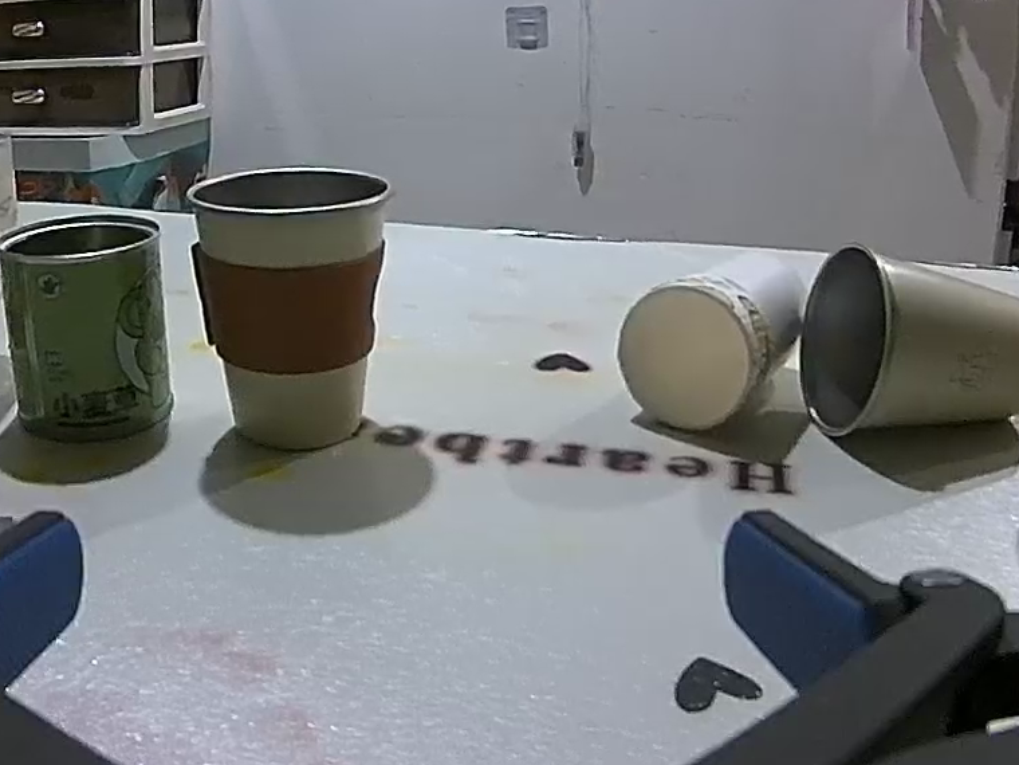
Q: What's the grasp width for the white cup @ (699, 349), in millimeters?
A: Somewhere near 58 mm.
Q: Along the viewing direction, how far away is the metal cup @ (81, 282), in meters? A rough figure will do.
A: I'd say 0.39 m.
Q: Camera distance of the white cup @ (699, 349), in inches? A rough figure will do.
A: Approximately 16 in.
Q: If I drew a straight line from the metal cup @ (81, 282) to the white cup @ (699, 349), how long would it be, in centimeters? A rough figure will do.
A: 25 cm
